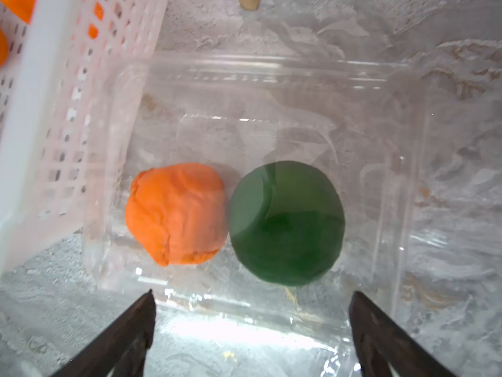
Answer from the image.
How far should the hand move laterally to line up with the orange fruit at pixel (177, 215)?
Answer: 47 mm left.
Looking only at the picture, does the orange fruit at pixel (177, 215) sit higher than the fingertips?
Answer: Yes.
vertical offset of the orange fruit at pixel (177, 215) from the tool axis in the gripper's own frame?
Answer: 11 mm up.
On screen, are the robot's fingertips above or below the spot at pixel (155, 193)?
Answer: Below.
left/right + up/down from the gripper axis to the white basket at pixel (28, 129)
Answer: 89 mm left; 68 mm up.
